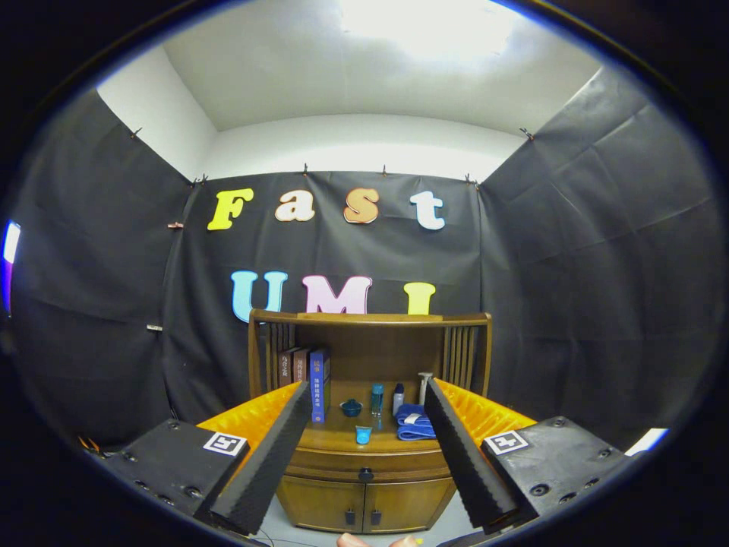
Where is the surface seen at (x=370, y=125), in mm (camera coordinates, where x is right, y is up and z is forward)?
(45, 1529, 1867)

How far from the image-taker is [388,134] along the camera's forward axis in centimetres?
181.1

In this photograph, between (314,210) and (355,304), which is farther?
(314,210)

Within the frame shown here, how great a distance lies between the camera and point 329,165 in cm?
154.2

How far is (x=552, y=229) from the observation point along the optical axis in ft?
2.71

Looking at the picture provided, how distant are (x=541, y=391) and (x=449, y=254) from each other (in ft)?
3.02

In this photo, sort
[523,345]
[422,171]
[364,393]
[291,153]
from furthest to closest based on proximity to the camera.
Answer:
[291,153] > [422,171] > [523,345] > [364,393]

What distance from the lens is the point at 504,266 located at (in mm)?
1163

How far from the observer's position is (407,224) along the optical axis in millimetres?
1322

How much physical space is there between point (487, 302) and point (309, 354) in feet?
3.10

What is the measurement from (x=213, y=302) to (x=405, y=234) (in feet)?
3.67

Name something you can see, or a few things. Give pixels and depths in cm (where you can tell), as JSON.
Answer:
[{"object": "dark bowl", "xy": [351, 407], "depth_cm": 68.1}, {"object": "countertop", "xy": [332, 439], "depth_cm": 51.8}, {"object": "white bottle", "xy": [398, 398], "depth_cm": 69.3}, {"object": "small wooden cabinet", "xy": [363, 486]}, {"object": "blue cup", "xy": [363, 434], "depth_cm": 53.2}, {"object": "folded blue towel", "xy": [414, 422], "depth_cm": 52.5}]

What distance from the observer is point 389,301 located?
1194 millimetres

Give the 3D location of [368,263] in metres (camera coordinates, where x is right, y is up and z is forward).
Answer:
(0.021, 0.059, 1.244)

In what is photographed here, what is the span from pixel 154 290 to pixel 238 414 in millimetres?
1455

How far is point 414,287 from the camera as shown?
1.22 m

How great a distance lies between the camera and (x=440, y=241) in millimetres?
1299

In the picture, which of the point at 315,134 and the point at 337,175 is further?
the point at 315,134
